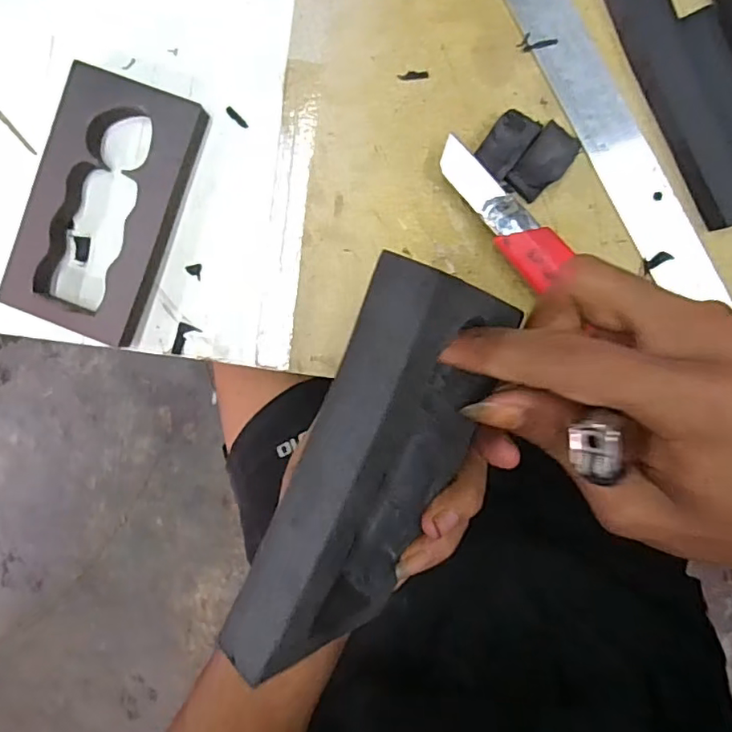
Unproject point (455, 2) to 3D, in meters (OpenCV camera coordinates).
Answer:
(0.048, -0.201, 0.304)

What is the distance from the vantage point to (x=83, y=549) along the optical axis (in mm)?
1071

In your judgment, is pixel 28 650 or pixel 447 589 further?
pixel 28 650

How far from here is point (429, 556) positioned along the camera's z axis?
0.229 metres

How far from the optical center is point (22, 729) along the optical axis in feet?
3.741

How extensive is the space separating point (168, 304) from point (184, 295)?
0.037ft

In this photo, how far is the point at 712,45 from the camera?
0.983 feet

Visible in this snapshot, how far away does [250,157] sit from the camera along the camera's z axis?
0.316 metres

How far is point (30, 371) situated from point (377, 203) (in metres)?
0.951

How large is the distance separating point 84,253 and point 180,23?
0.477ft

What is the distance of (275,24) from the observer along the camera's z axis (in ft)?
1.005

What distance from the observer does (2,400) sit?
3.352 ft

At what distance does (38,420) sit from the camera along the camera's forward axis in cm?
103.8

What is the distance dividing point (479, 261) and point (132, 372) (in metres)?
0.852

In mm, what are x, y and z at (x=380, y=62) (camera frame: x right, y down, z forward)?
(7, -170, 307)

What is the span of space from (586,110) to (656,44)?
4.4cm

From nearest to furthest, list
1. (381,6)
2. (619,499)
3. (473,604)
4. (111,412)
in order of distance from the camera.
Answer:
(619,499)
(381,6)
(473,604)
(111,412)

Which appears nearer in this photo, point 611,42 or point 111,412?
point 611,42

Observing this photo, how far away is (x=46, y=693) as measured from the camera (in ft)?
3.658

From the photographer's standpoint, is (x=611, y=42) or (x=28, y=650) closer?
(x=611, y=42)

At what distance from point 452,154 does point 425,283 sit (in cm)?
16.2

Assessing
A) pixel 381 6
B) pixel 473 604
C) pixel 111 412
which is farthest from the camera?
pixel 111 412

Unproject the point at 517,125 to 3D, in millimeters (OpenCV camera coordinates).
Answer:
(79, -128, 299)
